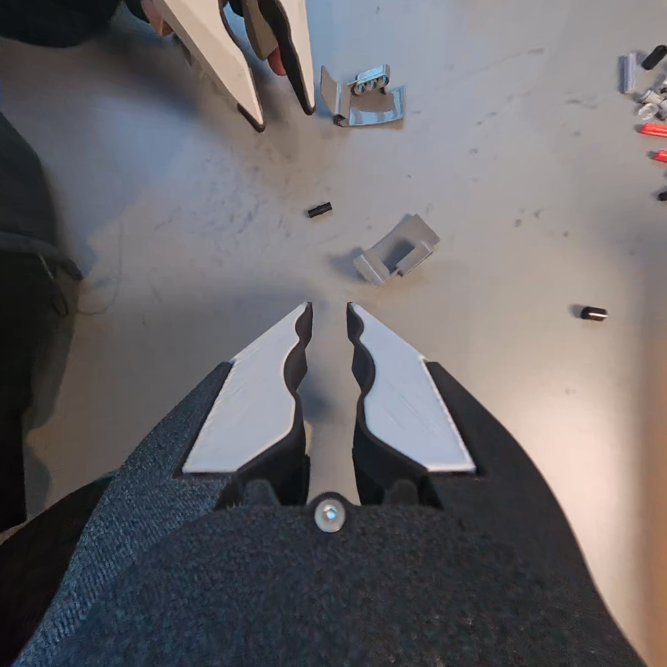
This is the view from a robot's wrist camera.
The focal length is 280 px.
Measured from the camera, the farther of pixel (60, 347) and pixel (585, 297) is pixel (60, 347).
The scuffed grey table located at (505, 397) appears at a camera distance of 16 centimetres.
In this photo, of pixel (342, 38) and pixel (9, 97), the one closer to the camera is pixel (342, 38).
The segment joining pixel (9, 97) and the scuffed grey table located at (505, 397) has a length of 45 centimetres.
In camera coordinates, pixel (300, 313) has a depth of 12 centimetres.
